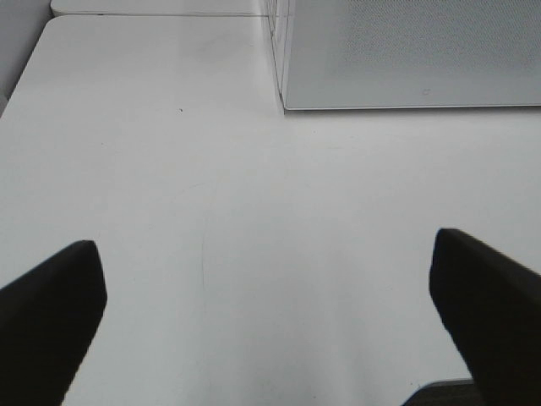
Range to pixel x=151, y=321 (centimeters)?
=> 36.4
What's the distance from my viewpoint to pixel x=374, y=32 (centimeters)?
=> 45.7
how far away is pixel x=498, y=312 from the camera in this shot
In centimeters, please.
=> 9.3
